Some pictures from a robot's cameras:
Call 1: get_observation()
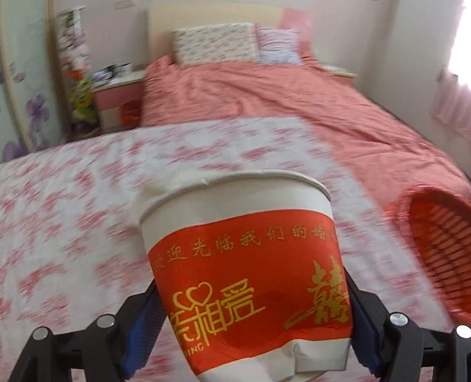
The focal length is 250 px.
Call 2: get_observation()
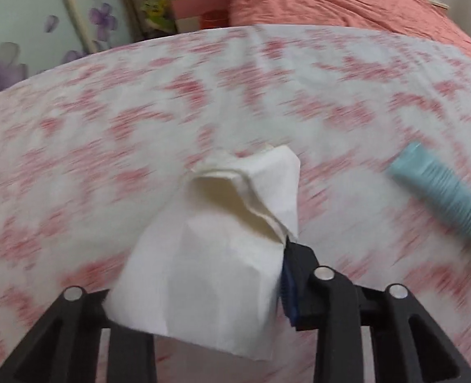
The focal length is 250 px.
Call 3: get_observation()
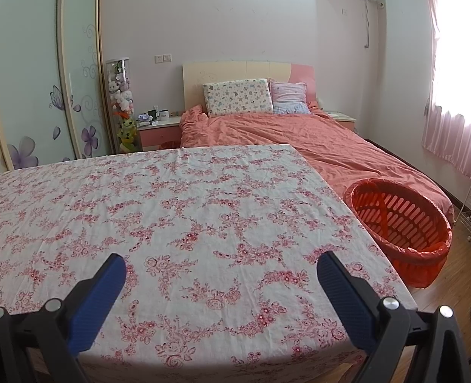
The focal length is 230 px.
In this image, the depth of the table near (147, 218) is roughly 372 mm.
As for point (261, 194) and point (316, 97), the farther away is point (316, 97).
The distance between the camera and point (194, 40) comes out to 1997 mm.
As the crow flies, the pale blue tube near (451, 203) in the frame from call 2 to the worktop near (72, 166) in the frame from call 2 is 269 mm.
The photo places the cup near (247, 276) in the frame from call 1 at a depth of 81 mm.
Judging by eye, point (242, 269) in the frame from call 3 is 284 mm from the camera.
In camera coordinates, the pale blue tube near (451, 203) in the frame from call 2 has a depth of 112 mm.
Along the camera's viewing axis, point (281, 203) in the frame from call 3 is 418 mm out.
